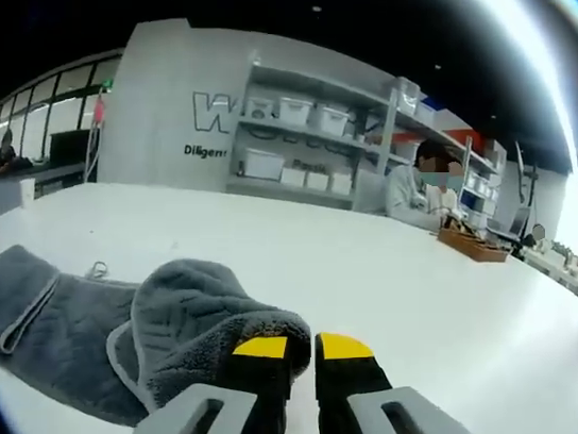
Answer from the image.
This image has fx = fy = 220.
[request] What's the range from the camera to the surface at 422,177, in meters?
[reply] It's roughly 1.235 m from the lens.
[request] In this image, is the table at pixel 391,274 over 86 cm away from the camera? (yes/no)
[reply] No.
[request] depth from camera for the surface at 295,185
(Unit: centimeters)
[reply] Approximately 224.0 cm.
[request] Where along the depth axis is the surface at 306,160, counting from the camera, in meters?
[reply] Approximately 2.678 m.
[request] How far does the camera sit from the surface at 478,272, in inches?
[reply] Looks like 19.4 in.
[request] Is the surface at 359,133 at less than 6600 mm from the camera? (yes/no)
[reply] Yes.
